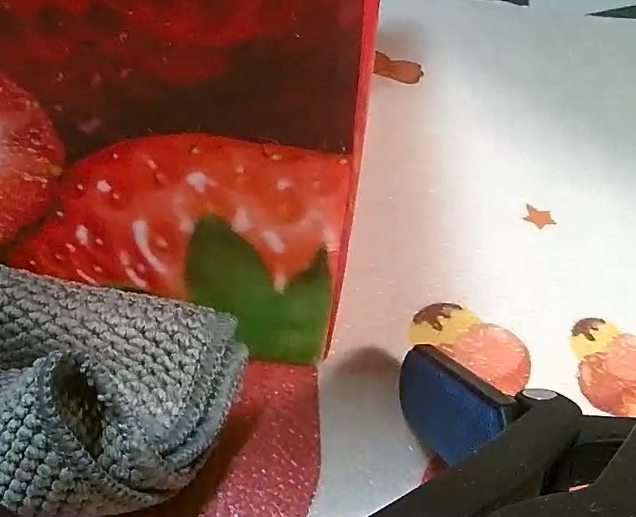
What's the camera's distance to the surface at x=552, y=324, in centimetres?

Looks like 18.4 centimetres.

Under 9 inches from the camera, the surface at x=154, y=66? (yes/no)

Yes.

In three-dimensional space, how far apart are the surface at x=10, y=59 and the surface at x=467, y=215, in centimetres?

The distance is about 16.1 centimetres.

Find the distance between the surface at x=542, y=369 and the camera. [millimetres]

172 millimetres.

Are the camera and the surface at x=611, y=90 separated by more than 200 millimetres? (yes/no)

Yes.

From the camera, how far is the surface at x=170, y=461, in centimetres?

Looks like 11.2 centimetres.

